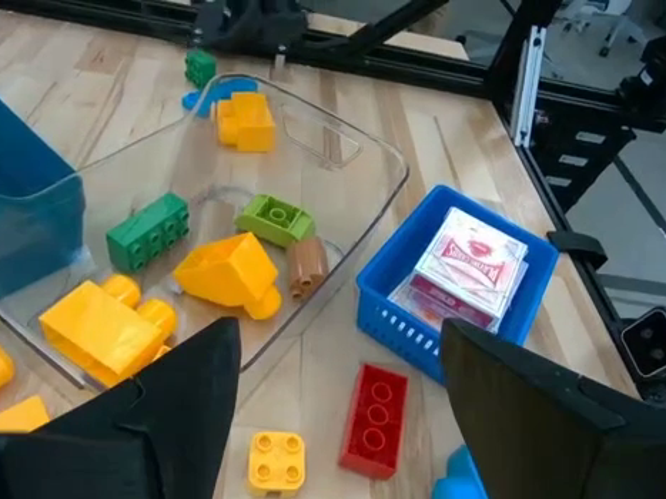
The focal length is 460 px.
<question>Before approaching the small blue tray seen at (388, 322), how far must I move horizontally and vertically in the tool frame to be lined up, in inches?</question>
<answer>1.9 right, then 3.8 down</answer>
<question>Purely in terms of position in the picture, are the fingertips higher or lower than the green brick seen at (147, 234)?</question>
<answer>Lower</answer>
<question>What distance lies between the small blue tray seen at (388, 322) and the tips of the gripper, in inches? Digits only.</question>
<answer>8.8</answer>
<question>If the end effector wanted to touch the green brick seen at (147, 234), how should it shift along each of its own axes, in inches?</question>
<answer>4.9 left, then 1.6 down, then 8.9 forward</answer>
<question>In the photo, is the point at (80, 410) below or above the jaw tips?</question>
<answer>Below</answer>
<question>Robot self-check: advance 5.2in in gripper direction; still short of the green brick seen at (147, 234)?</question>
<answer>Yes</answer>
